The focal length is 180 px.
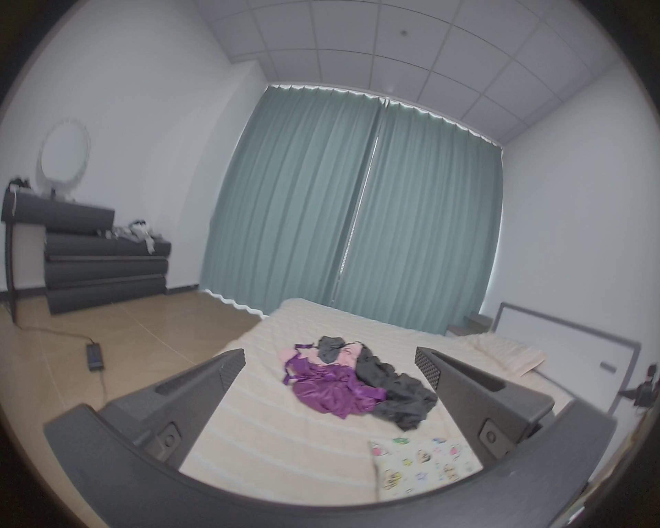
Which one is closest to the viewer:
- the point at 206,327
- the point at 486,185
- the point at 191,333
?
the point at 191,333

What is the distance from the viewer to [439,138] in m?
1.621

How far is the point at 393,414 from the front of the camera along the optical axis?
38.8 centimetres

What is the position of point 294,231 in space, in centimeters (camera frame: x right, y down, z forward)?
(-36.2, -33.4, 177.3)

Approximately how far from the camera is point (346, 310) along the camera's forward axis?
1.755 metres

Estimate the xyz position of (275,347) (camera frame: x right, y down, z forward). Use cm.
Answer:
(-22.5, 34.1, 67.7)

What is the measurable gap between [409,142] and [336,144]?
82.8cm

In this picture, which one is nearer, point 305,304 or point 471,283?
point 305,304

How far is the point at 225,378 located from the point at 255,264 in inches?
74.70

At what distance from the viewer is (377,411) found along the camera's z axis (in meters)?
0.416

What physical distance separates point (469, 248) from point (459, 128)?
1560 mm

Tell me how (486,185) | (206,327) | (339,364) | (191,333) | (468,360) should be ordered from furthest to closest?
(486,185) → (206,327) → (191,333) → (468,360) → (339,364)

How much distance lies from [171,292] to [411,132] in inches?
125.77

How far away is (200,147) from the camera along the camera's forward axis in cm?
133.3

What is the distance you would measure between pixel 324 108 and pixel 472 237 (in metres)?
2.269

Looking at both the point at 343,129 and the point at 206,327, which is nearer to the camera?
the point at 206,327

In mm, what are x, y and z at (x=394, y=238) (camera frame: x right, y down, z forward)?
(644, -262, 1702)

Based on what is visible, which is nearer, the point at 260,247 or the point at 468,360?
the point at 468,360

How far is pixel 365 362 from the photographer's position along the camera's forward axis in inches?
23.68

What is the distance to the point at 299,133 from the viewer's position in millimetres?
1734

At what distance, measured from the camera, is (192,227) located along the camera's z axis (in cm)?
158.7

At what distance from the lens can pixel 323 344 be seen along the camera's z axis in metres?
0.657

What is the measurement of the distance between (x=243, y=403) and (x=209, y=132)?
2.215 meters
